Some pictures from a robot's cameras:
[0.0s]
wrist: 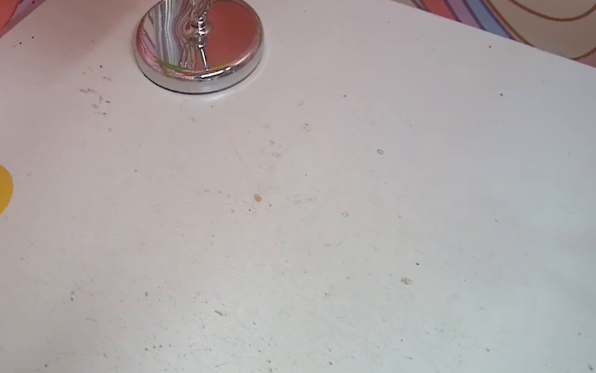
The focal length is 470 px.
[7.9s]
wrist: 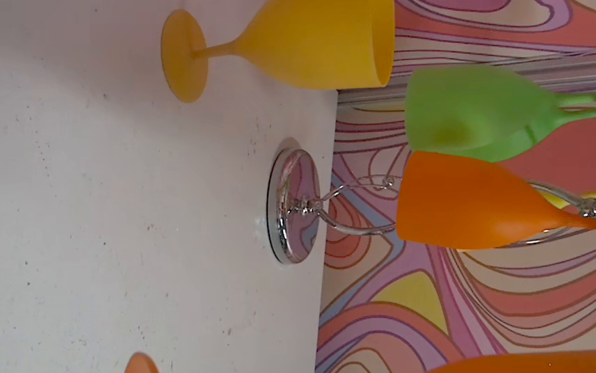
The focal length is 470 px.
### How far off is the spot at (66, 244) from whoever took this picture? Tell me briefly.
I'd estimate 28.3 centimetres.

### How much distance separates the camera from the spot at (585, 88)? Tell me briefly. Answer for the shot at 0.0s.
Maybe 56.4 centimetres.

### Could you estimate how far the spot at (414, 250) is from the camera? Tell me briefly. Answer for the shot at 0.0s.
Looks like 43.1 centimetres.

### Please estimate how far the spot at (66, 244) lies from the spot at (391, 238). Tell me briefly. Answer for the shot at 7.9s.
About 65.4 centimetres apart.

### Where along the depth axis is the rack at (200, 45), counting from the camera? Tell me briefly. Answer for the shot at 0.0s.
Somewhere near 51.4 centimetres.

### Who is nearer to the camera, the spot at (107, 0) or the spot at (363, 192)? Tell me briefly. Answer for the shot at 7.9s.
The spot at (107, 0) is closer.

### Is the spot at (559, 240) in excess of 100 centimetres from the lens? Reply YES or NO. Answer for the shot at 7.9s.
NO

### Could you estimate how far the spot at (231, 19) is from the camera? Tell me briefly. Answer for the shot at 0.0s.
The spot at (231, 19) sits about 53.8 centimetres away.

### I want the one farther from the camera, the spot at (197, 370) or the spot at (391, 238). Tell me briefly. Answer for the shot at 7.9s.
The spot at (391, 238) is the more distant one.

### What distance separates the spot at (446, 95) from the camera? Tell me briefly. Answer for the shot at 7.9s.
The camera is 52.0 centimetres from the spot at (446, 95).

